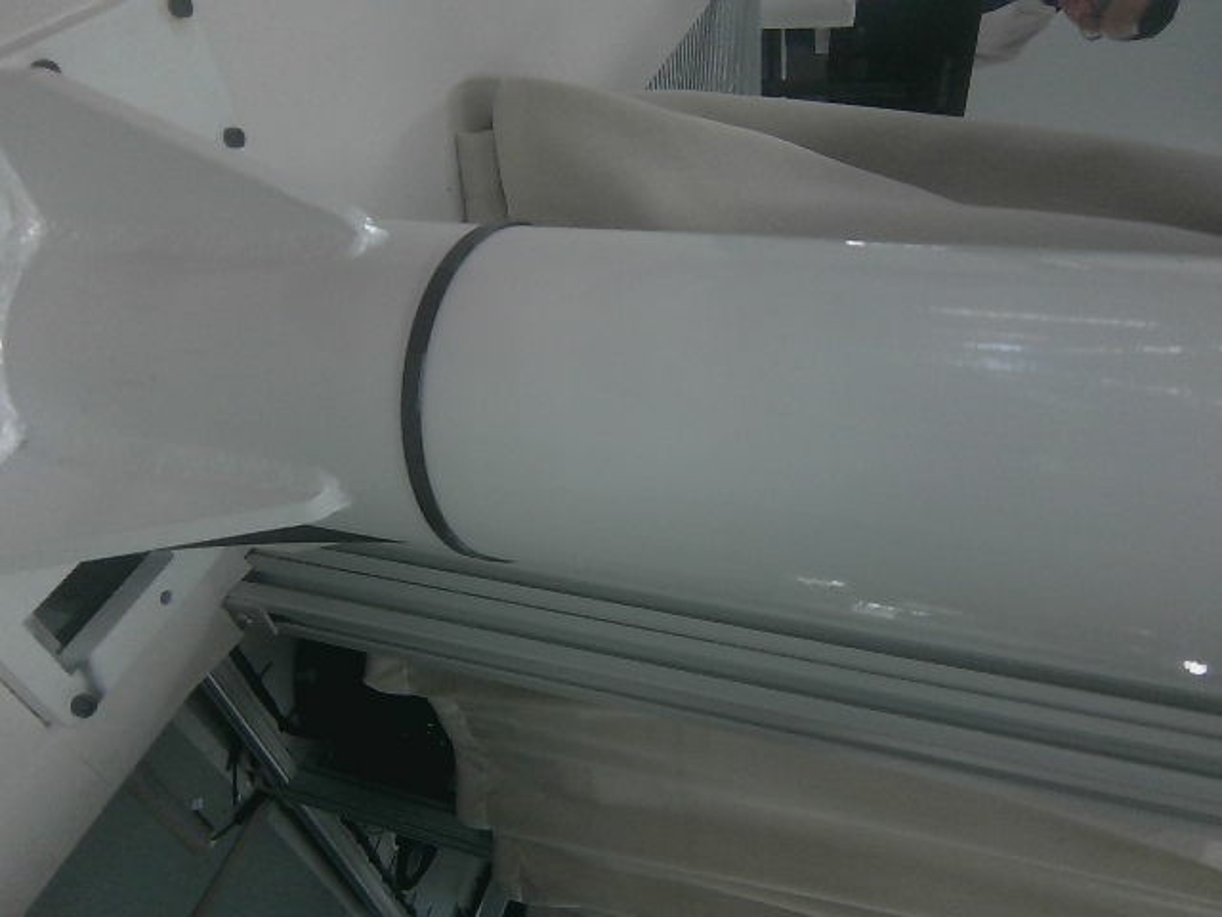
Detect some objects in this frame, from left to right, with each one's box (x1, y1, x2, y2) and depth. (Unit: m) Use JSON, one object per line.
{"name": "aluminum profile frame", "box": [227, 548, 1222, 825], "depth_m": 0.346}
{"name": "beige fabric", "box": [493, 80, 1222, 254], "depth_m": 0.611}

